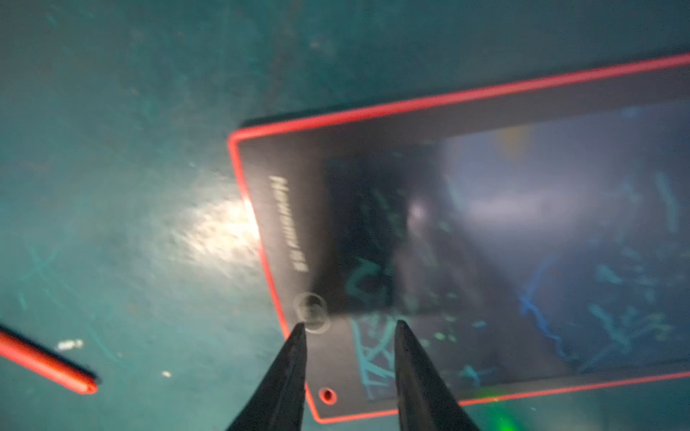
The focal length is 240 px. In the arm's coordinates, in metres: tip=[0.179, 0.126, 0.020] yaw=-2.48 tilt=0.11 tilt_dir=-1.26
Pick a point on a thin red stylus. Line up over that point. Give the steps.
Thin red stylus: at (63, 370)
Where the gripper would land: (346, 313)
Gap right in the picture ≈ -0.133 m
Gap up in the picture ≈ -0.029 m
Picture right, in the arm's axes = (cos(yaw), sin(yaw)) = (cos(-2.48), sin(-2.48)) = (-0.789, -0.614)
Picture up, in the arm's axes = (-sin(yaw), cos(yaw)) = (0.614, -0.789)
Move = gap right × picture right + gap up × picture up = -0.133 × (-0.789, -0.614) + (-0.029) × (0.614, -0.789) = (0.087, 0.105) m
Target = tip + move = (0.179, 0.126) + (0.087, 0.105) = (0.266, 0.231) m
Distance to move = √(0.087² + 0.105²) = 0.136 m
Lined up before moving (within 0.02 m)? 0.136 ≥ 0.02, so no
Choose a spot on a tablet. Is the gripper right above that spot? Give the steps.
Tablet: at (485, 214)
Where the gripper would land: (346, 313)
Gap right in the picture ≈ 0.054 m
Gap up in the picture ≈ 0.044 m
Picture right, in the arm's axes = (cos(yaw), sin(yaw)) = (cos(-2.48), sin(-2.48)) = (-0.789, -0.614)
Picture up, in the arm's axes = (-sin(yaw), cos(yaw)) = (0.614, -0.789)
Move = gap right × picture right + gap up × picture up = 0.054 × (-0.789, -0.614) + 0.044 × (0.614, -0.789) = (-0.016, -0.068) m
Target = tip + move = (0.179, 0.126) + (-0.016, -0.068) = (0.163, 0.058) m
Distance to move = √((-0.016)² + (-0.068)²) = 0.070 m
Lined up (within 0.02 m)? 0.070 ≥ 0.02, so no
